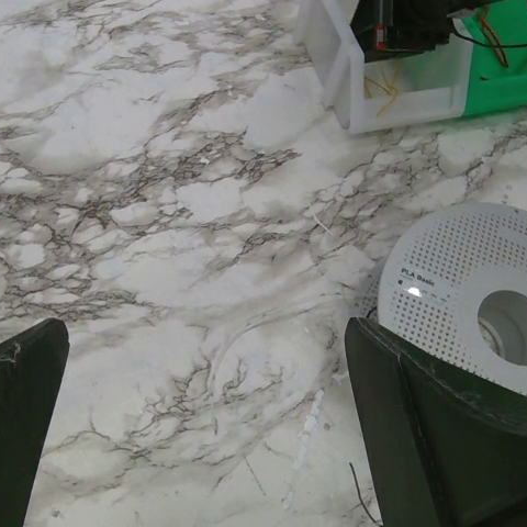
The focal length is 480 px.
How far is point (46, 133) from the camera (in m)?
0.432
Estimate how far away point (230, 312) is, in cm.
38.1
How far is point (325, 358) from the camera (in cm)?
37.4
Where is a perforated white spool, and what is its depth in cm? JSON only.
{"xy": [481, 249], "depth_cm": 35.1}
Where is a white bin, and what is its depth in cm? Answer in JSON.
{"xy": [432, 82], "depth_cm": 46.6}
